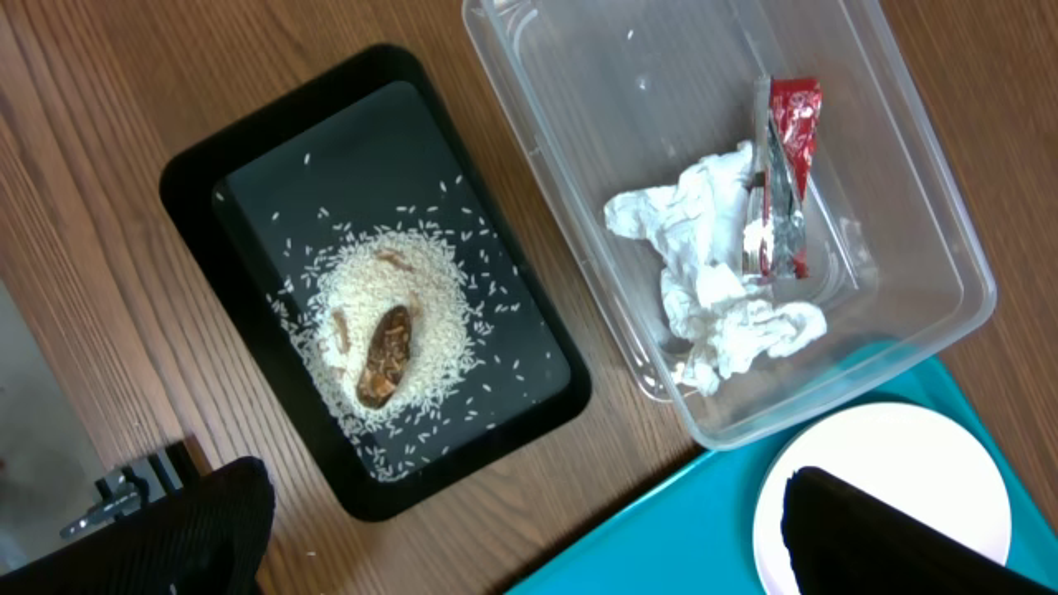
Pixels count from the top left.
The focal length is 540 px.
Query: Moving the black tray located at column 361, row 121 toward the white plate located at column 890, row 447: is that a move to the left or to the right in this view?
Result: right
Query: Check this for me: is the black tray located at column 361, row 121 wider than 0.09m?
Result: yes
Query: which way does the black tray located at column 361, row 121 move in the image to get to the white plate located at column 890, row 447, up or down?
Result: down
